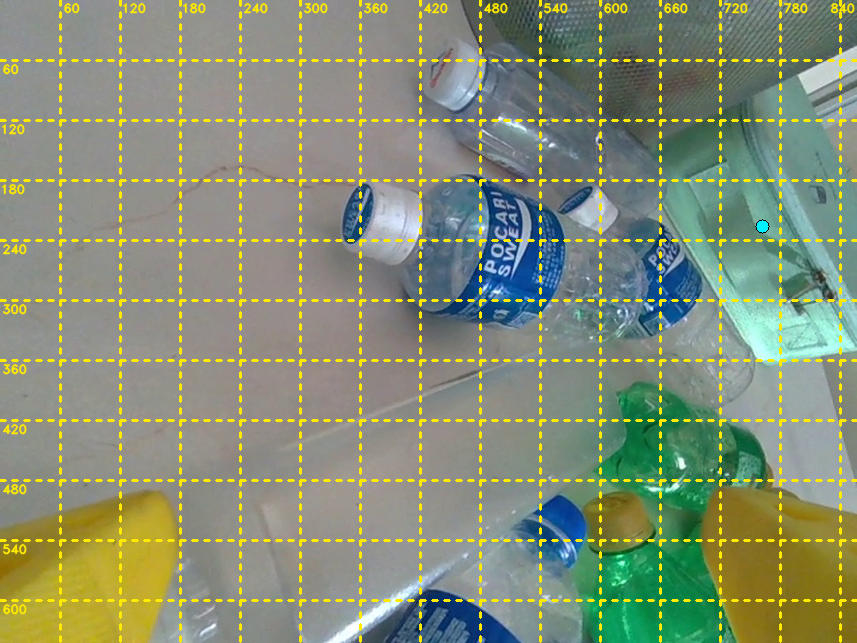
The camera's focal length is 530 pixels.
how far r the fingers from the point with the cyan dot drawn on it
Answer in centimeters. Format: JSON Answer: {"result_cm": 42.8}
